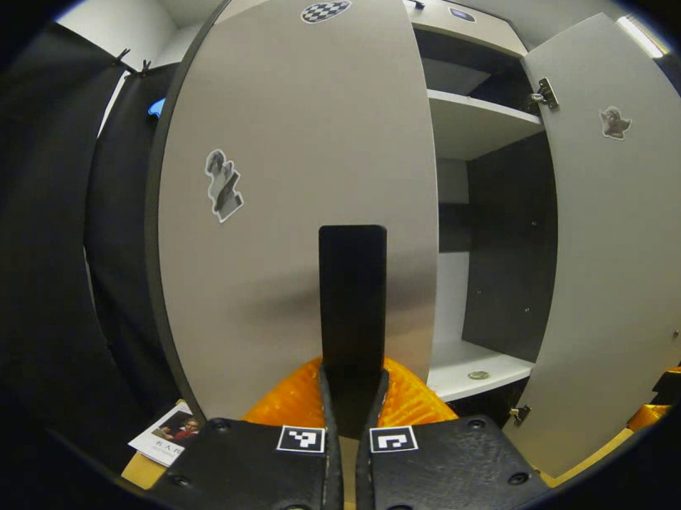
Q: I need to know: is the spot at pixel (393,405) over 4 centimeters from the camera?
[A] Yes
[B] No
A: A
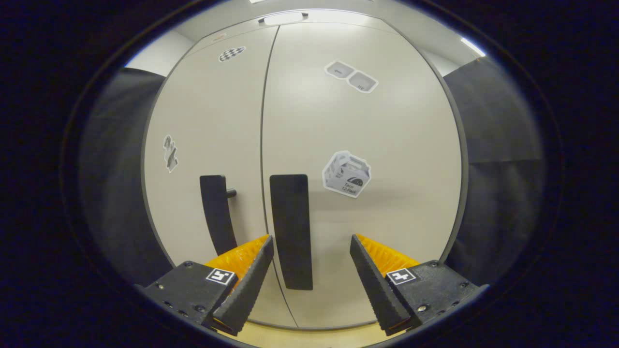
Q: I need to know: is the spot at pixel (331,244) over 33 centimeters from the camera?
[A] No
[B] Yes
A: A
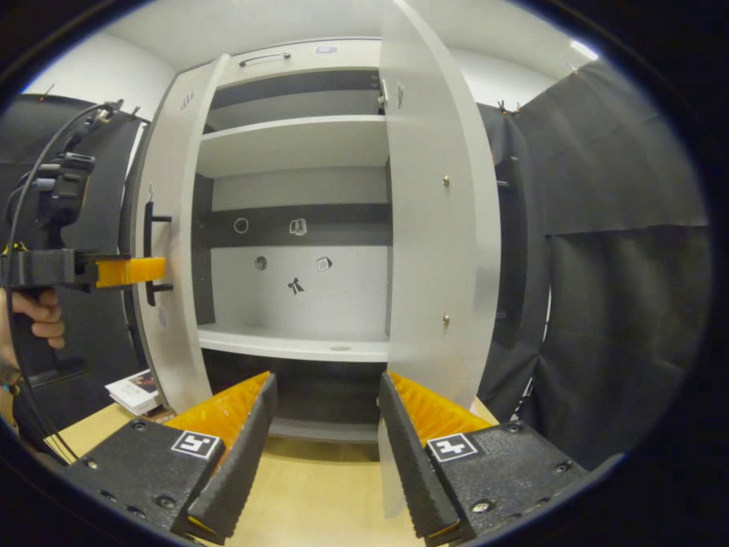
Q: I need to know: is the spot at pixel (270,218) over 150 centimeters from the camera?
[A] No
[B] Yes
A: A
